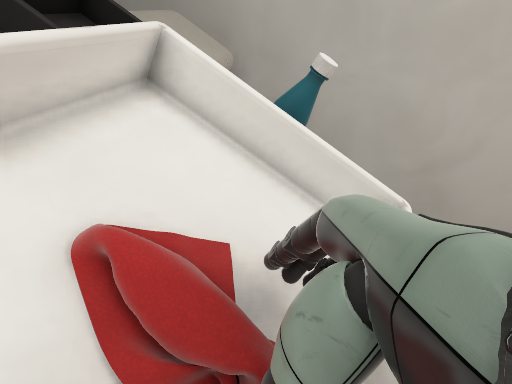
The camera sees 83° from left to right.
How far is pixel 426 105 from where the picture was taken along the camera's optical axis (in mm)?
1442

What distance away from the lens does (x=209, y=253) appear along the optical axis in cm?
23.4

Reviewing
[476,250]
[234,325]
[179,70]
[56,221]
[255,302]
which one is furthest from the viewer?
[179,70]

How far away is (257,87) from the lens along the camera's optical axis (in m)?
1.653

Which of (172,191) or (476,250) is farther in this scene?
(172,191)

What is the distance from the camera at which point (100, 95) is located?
11.42 inches

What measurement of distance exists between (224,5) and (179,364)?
5.568 feet

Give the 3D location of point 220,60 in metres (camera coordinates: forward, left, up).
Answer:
(1.318, 0.162, 0.600)

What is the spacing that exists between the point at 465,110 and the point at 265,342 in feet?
5.480

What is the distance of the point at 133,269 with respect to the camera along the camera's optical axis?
0.550 ft

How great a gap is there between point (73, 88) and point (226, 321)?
0.770ft

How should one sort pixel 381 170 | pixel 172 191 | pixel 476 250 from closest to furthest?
1. pixel 476 250
2. pixel 172 191
3. pixel 381 170

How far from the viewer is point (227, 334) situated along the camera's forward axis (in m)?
0.158

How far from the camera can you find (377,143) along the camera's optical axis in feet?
5.289

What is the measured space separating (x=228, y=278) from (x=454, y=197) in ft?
5.969

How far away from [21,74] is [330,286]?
0.242 metres

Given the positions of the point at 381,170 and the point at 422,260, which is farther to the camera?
the point at 381,170

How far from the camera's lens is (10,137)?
21.3 cm

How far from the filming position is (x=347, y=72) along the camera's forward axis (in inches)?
57.98

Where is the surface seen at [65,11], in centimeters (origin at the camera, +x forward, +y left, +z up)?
(36.8, 24.3, 23.0)

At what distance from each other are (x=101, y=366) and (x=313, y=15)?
5.231 ft

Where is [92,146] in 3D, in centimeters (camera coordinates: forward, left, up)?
(24.6, 13.9, 3.9)

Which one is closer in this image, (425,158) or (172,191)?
(172,191)
